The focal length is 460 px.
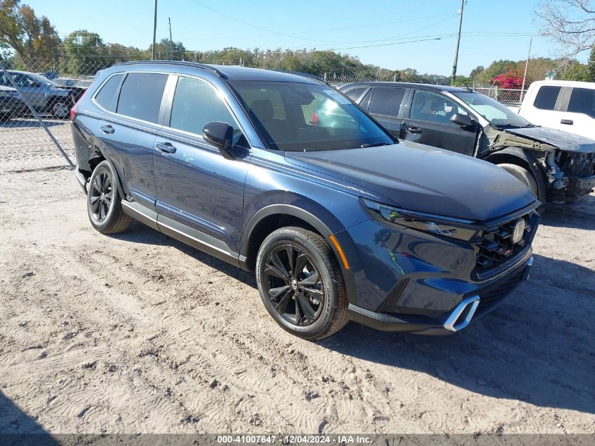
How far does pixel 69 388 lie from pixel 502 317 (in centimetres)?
321

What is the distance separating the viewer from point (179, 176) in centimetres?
395

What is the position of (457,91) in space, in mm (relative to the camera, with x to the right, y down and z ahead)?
(2608, -2142, 7482)

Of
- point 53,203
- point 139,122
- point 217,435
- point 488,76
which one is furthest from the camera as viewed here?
point 488,76

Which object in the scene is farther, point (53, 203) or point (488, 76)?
point (488, 76)

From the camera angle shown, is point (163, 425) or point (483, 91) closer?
point (163, 425)

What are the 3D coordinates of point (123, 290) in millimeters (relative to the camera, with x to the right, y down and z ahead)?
(-1497, 583, 3948)

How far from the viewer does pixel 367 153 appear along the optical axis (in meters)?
3.61

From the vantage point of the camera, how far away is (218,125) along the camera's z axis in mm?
3430

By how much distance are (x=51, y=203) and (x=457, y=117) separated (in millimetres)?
5949

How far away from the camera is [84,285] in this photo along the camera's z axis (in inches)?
158

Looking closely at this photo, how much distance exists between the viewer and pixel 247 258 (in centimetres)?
356

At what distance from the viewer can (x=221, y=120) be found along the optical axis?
147 inches

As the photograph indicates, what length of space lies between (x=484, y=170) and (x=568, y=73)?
31725mm

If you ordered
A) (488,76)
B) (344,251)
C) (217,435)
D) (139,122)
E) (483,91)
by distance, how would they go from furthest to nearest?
(488,76), (483,91), (139,122), (344,251), (217,435)

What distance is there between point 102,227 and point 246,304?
2241 mm

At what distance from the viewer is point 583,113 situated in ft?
30.2

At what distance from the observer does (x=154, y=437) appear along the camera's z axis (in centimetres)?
239

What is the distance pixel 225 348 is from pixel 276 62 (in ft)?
110

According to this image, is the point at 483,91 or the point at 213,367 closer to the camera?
the point at 213,367

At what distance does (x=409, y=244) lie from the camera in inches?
107

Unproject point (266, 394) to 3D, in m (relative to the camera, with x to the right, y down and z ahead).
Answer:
(-0.19, 1.03, 2.75)

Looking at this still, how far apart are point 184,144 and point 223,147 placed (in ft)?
2.01
